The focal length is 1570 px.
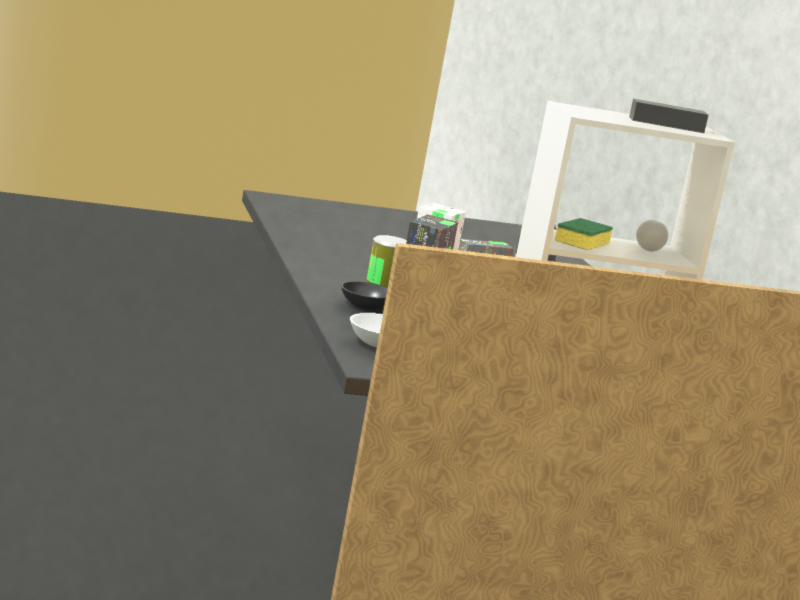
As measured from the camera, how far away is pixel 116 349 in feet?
17.40

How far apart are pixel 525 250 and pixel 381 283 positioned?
0.39m

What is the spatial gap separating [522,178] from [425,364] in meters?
5.31

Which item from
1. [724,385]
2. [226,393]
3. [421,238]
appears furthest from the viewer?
[226,393]

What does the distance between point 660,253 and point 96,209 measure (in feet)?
15.55

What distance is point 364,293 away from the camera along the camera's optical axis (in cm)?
302.0

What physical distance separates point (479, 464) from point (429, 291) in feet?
0.97

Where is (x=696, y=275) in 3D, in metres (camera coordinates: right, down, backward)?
(0.514, -0.042, -2.717)

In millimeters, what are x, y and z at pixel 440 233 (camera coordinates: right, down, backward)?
(76, -125, -2946)

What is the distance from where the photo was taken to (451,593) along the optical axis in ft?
8.13

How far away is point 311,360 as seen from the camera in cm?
556.7

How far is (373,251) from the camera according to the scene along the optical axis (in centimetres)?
305.3

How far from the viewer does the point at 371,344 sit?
2731 mm

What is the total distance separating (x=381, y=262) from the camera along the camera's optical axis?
3.04 meters

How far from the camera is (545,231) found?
265.5 centimetres

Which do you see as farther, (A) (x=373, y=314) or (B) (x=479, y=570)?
(A) (x=373, y=314)

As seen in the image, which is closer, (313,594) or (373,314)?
(373,314)
